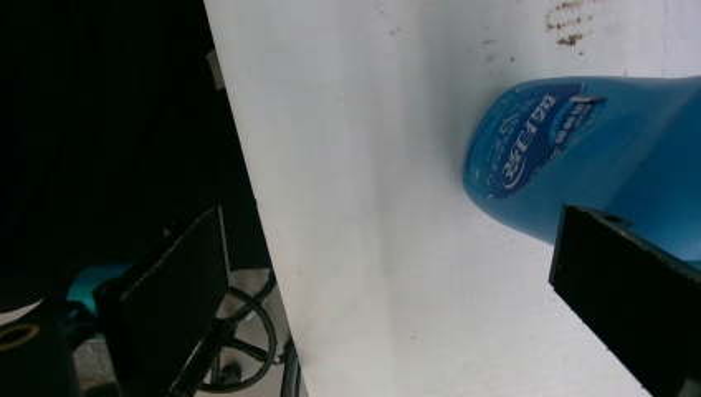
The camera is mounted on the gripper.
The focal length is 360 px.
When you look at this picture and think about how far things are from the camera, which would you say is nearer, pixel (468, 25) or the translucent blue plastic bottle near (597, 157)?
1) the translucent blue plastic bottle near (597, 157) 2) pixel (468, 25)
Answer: 1
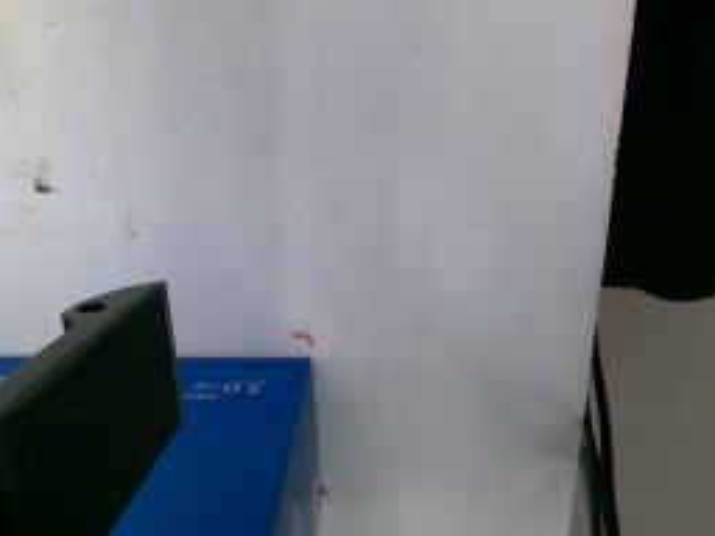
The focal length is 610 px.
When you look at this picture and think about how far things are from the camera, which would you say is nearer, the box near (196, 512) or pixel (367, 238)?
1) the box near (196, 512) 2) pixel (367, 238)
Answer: 1
